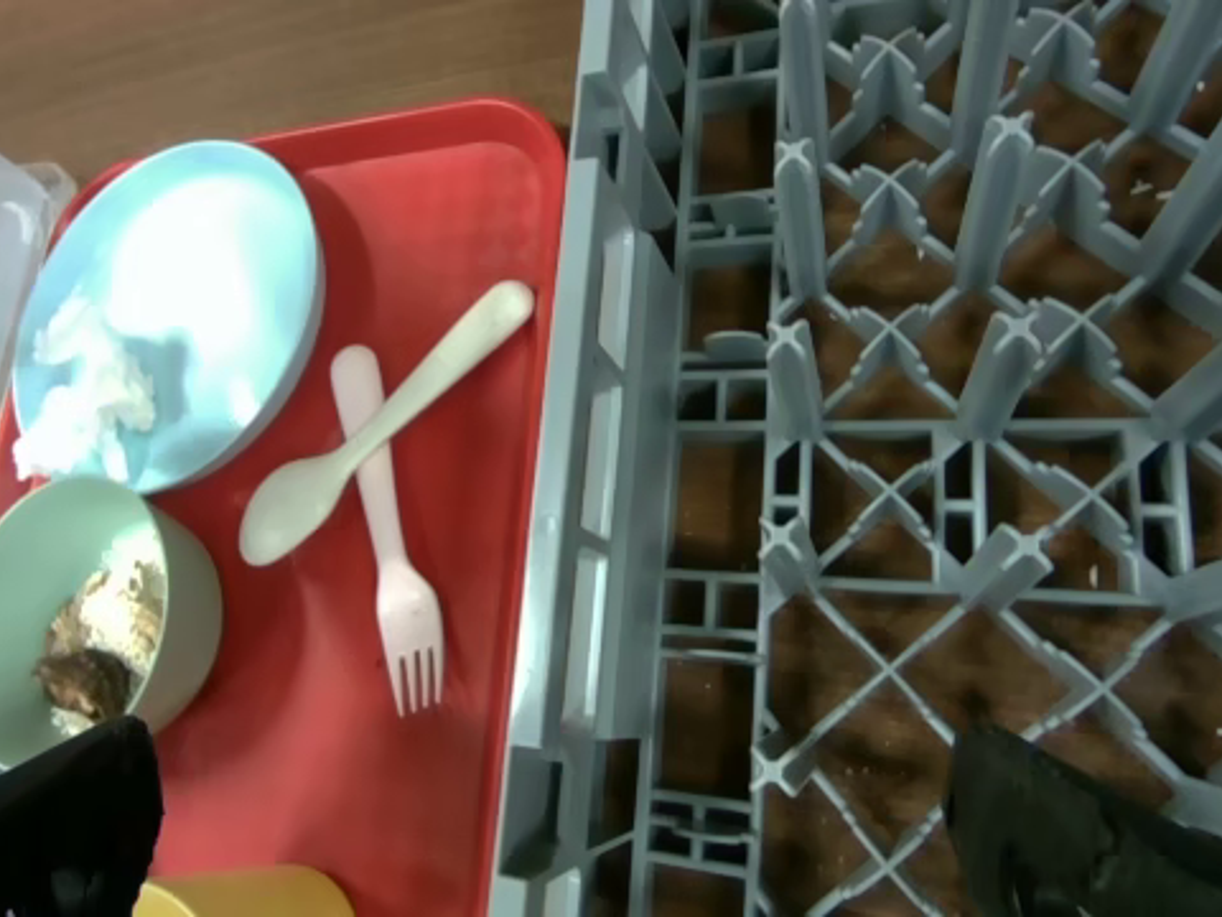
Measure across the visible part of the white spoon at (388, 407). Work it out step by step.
Physical span ≈ 15.3 cm
Endpoints: (242, 552), (514, 284)
Apparent span = √((514 − 242)² + (552 − 284)²) = 382 px
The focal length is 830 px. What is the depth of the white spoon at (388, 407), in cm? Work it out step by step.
Depth = focal length × physical span / apparent span = 830 × 15.3 / 382 = 33.2 cm
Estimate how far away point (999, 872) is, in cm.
8.4
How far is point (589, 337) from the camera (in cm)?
22.5
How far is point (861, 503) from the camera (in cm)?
26.9
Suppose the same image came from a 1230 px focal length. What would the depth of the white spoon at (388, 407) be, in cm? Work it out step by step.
Depth = focal length × physical span / apparent span = 1230 × 15.3 / 382 = 49.3 cm
